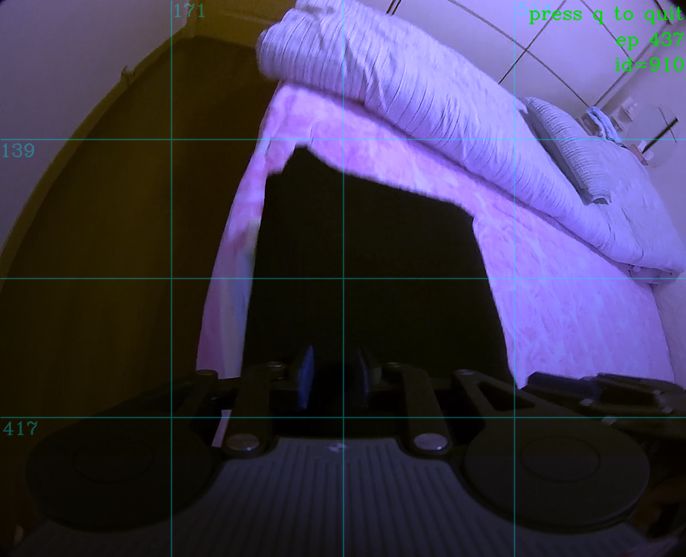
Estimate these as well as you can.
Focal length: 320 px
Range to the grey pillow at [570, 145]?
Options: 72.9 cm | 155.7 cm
72.9 cm
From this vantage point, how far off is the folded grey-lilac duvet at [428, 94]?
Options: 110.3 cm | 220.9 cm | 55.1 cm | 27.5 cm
55.1 cm
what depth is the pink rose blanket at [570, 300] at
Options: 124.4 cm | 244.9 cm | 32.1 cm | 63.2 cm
63.2 cm
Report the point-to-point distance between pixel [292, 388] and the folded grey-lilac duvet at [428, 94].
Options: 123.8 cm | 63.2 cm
63.2 cm
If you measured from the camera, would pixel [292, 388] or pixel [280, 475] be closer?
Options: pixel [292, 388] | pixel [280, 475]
pixel [280, 475]
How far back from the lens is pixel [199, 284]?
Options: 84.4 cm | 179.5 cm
84.4 cm
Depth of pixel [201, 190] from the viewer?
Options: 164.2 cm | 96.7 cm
96.7 cm
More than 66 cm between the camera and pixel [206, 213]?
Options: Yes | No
Yes
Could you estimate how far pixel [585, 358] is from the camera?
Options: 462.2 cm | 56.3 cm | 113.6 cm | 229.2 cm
56.3 cm
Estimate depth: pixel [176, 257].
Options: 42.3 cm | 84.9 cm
84.9 cm
